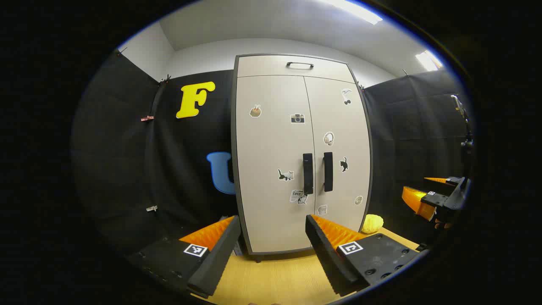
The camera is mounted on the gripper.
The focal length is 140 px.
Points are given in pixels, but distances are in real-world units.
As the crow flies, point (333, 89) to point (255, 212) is 62 cm.
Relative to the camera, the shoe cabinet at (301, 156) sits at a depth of 44 cm.
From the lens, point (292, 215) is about 44 cm away.
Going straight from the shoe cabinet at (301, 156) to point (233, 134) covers 24 cm.
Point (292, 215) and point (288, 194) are 10 cm apart.
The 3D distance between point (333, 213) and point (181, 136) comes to 99 cm.
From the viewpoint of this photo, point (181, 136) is 78 cm away.
